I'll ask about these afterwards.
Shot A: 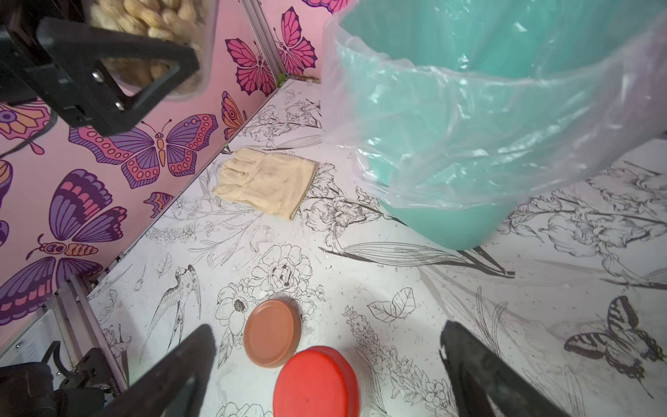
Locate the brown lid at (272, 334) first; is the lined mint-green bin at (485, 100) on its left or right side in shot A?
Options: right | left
right

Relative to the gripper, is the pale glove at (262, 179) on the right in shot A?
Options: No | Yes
No

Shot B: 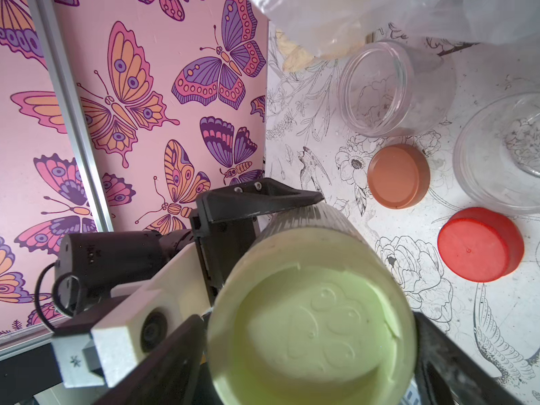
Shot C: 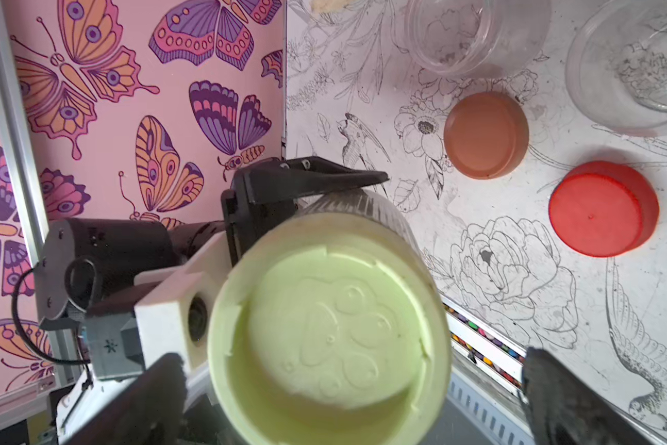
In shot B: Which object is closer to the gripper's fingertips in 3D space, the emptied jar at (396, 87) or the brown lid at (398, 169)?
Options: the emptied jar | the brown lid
the emptied jar

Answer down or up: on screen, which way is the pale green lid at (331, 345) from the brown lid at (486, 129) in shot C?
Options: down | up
down

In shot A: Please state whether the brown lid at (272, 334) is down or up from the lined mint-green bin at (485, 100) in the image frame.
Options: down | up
down

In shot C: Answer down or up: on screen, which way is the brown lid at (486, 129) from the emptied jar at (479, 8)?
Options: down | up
down

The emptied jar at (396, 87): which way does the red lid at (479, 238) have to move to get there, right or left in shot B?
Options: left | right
left

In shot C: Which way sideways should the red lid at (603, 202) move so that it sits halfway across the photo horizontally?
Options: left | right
left

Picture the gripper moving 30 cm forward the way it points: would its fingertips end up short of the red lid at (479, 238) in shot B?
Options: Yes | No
No

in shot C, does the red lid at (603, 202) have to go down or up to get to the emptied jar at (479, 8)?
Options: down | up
up

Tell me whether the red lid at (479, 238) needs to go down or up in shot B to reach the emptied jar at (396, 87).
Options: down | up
up

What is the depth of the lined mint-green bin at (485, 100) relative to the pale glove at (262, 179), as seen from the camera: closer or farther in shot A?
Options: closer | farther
closer

